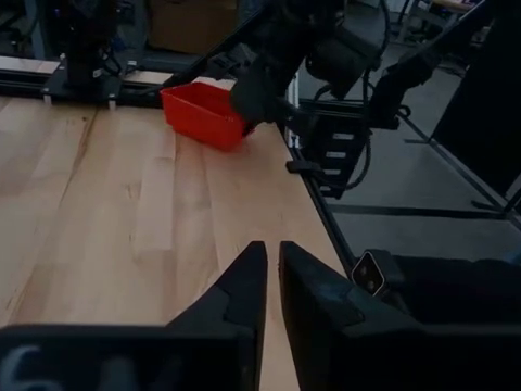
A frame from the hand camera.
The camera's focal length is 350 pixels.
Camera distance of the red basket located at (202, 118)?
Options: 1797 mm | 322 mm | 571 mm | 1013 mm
571 mm
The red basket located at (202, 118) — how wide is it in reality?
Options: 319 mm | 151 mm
151 mm
